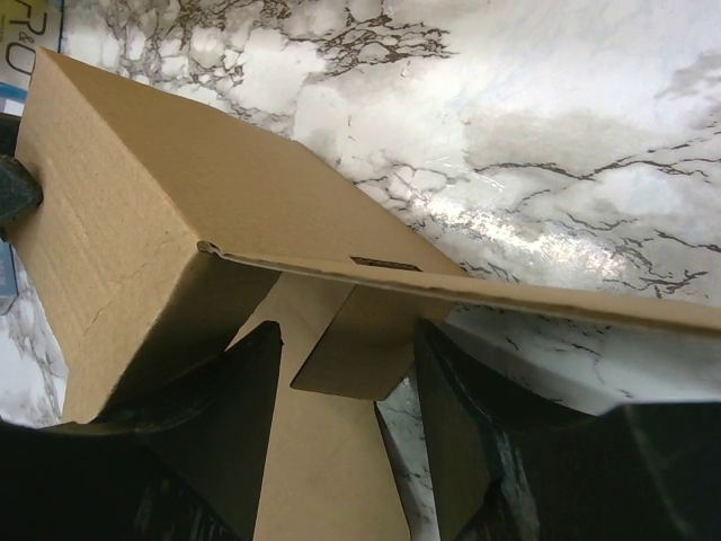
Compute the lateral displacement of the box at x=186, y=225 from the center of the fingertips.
About 2.5 cm to the left, I think.
